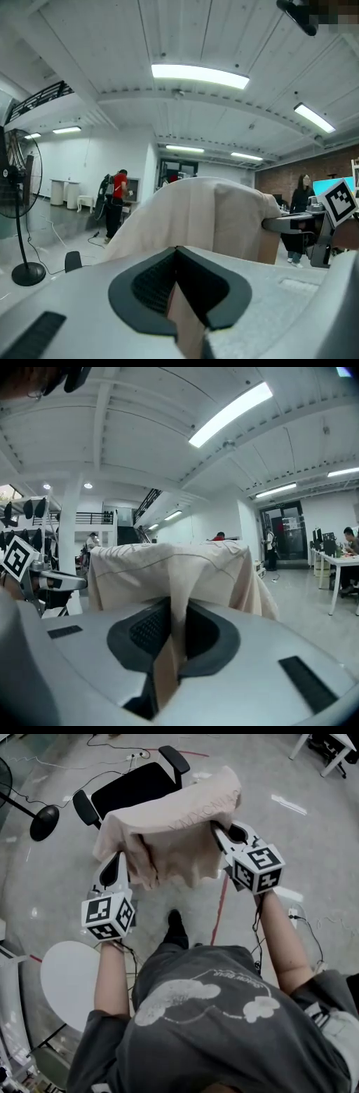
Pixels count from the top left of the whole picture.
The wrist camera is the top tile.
Let me know the depth of the point at column 90, row 178. Reply in plain English. Estimated at 9.6 feet.
Does the point at column 169, row 104 appear deeper in the image than the point at column 265, row 163? No
Camera-to-point at column 161, row 128 range? Reply in plain English. It's roughly 11.2 feet from the lens.
Find out if the point at column 244, row 103 is farther than 4 feet from the camera Yes
distance the point at column 244, row 103 and the point at column 72, row 154
Reply in plain English. Roughly 15.9 feet.
